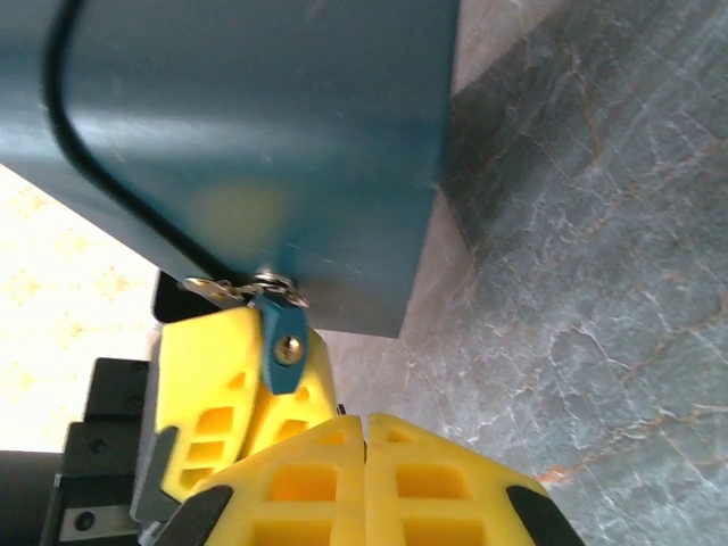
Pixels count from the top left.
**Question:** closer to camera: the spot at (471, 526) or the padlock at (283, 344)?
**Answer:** the spot at (471, 526)

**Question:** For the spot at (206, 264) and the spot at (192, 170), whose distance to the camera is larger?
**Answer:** the spot at (206, 264)

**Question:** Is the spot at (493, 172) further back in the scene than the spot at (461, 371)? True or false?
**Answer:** false

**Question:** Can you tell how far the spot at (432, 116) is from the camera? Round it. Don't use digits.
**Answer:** six centimetres

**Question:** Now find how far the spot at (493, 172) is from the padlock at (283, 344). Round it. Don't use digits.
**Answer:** twelve centimetres

